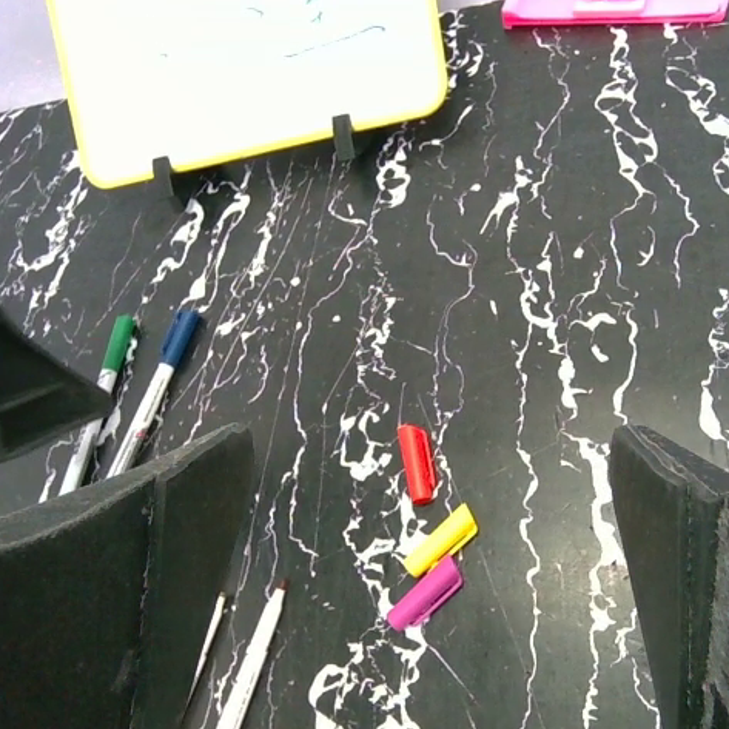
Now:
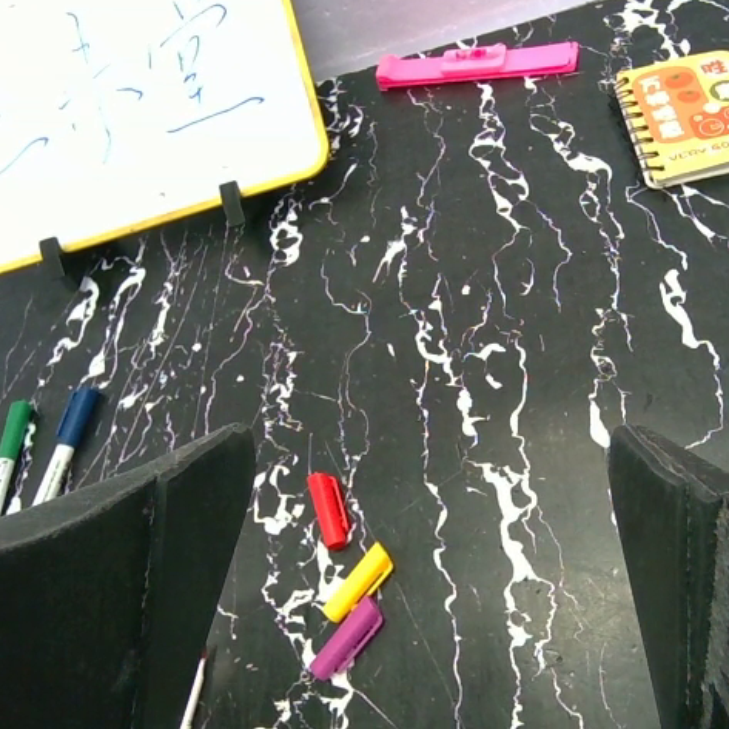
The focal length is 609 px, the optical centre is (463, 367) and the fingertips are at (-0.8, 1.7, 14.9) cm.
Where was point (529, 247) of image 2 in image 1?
[652, 214]
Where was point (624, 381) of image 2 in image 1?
out of view
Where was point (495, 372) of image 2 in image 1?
[602, 344]
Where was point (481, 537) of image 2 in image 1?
[571, 513]
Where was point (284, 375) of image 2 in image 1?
[381, 320]
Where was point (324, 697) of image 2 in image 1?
[397, 647]
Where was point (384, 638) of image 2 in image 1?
[462, 600]
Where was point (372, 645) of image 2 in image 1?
[449, 605]
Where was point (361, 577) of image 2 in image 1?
[444, 536]
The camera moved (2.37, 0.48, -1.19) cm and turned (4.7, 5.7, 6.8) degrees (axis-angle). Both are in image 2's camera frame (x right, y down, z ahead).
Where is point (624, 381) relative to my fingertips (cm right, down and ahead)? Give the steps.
Match in image 1: out of view, so can't triangulate
Estimated depth: about 32.3 cm
Right of the camera = (x - centre x) * depth / focal length = (624 - 463) * 32.3 / 609 = 8.5 cm
Down from the camera = (y - centre y) * depth / focal length = (381 - 367) * 32.3 / 609 = 0.7 cm
Offset = (right, down, depth) - fingertips = (8.5, 0.7, 32.3) - (-0.8, 1.7, 14.9) = (9.3, -1.0, 17.4) cm
Between the fingers? no
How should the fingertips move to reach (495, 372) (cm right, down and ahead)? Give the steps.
Match in image 1: (602, 344)
Lens distortion: small
Without the rotation = (602, 344) rotated by (-4.7, -5.7, -6.8) degrees = (539, 381)
Parallax in x = 539 - 495 = 44 px
Pixels from centre = 539 - 463 = 76 px
Depth = (focal length * move right - pixels from centre * move ahead) / parallax = (609 * 2.37 - 76 * (-1.19)) / 44 = (1443.33 - (-90.44)) / 44 = 1533.77 / 44 = 34.9 cm
Right of the camera = (x - centre x) * depth / focal length = (495 - 463) * 34.9 / 609 = 1.8 cm
Down from the camera = (y - centre y) * depth / focal length = (372 - 367) * 34.9 / 609 = 0.3 cm
Offset = (right, down, depth) - fingertips = (1.8, 0.3, 34.9) - (-0.8, 1.7, 14.9) = (2.6, -1.4, 20.0) cm
Between the fingers? no
